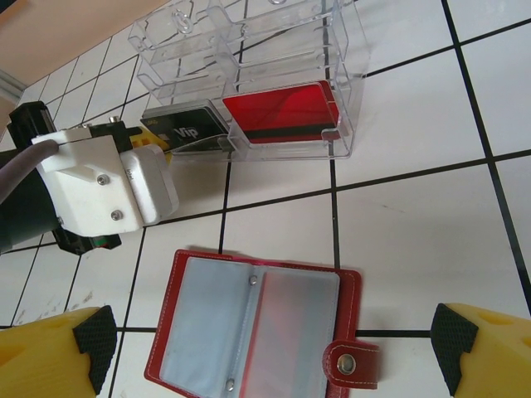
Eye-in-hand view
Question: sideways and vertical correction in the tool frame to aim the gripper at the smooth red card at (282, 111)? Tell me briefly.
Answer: It's 1.0 centimeters right and 2.3 centimeters up.

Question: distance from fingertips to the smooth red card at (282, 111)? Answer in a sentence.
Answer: The Euclidean distance from the gripper fingertips to the smooth red card at (282, 111) is 19.0 centimeters.

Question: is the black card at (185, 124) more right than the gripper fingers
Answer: No

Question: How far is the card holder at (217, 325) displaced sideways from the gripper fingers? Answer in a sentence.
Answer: The TCP must translate sideways to align with the card holder at (217, 325), by 3.7 centimeters left.

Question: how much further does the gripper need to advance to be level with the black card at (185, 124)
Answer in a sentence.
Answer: In the gripper's forward direction, the gap from the tips to the black card at (185, 124) measures 22.9 centimeters.

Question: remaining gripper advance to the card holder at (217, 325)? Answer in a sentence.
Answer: Depth-wise, along the approach, the card holder at (217, 325) lies in front of the fingers by 10.5 centimeters.

